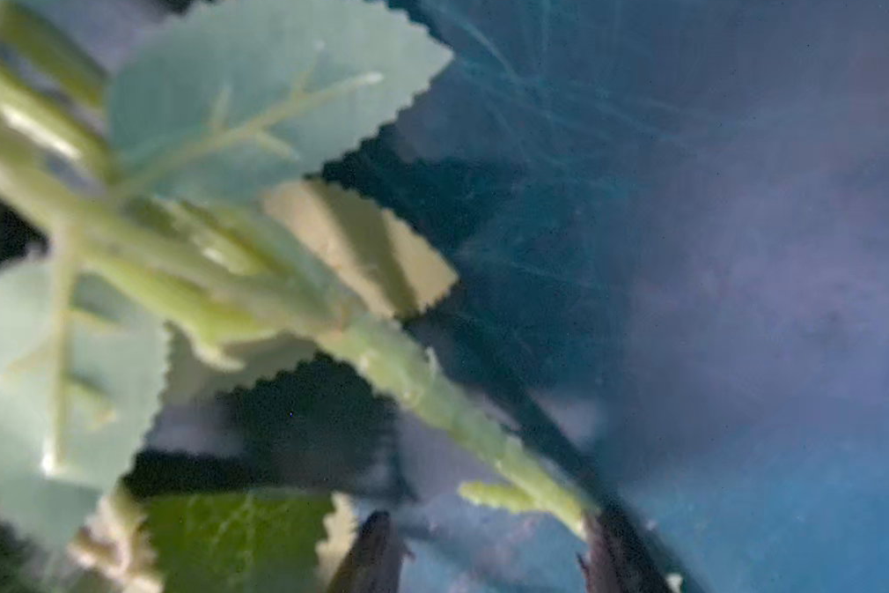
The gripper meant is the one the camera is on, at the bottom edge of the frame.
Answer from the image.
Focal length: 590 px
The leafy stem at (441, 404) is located three centimetres from the end effector's fingertips.
